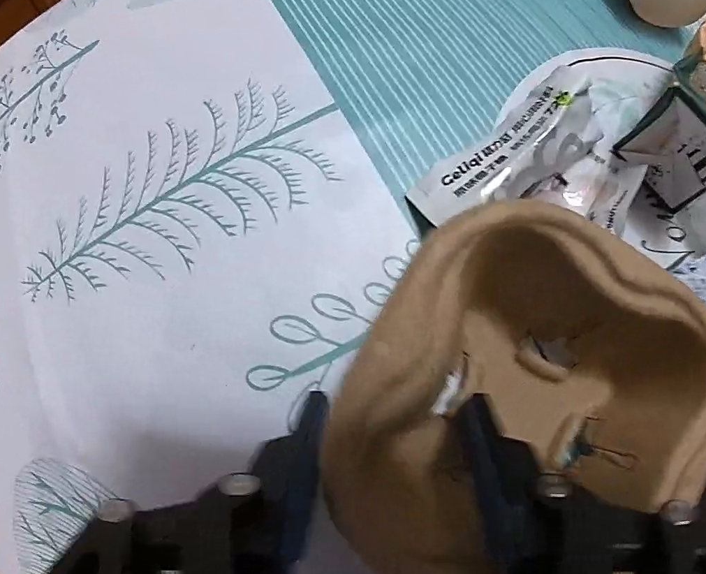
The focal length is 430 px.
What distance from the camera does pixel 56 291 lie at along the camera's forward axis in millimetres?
139

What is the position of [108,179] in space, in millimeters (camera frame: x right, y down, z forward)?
(-99, -43, 149)

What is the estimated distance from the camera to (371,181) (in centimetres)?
14.4

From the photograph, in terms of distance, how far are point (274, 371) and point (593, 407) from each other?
101mm

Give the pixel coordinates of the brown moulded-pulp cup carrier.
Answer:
[537, 351]

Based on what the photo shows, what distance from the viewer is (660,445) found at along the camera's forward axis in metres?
0.089

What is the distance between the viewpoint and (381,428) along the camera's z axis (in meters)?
0.090

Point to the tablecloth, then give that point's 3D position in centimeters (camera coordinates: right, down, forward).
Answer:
(130, 142), at (-9.2, -5.8, 15.2)

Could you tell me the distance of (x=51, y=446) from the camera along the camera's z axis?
4.95 inches

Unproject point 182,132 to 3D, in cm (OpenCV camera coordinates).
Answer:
(-6.8, -6.0, 15.2)

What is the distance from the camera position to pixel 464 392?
0.397 feet

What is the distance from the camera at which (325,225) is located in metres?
0.141

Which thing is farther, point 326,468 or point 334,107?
point 334,107

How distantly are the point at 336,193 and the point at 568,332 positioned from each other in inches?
3.42

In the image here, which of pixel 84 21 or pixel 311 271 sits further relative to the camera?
pixel 84 21

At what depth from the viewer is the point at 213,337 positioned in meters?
0.134

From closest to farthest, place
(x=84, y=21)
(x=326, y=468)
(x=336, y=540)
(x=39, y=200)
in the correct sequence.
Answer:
(x=326, y=468) < (x=336, y=540) < (x=39, y=200) < (x=84, y=21)

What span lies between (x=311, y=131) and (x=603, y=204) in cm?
11.2

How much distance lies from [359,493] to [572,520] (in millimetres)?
46
